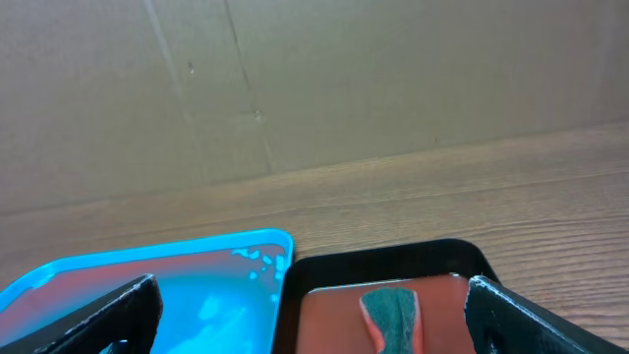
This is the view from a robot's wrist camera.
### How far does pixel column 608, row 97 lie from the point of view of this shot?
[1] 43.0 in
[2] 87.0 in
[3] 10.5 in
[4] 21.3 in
4

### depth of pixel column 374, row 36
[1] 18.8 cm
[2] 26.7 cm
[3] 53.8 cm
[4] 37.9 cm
3

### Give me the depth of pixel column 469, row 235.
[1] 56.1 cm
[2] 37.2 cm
2

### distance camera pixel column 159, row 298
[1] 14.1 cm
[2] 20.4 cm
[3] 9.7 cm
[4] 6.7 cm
3

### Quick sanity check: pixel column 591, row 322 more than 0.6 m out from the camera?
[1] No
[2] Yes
1

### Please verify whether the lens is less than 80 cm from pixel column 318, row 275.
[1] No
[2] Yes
2

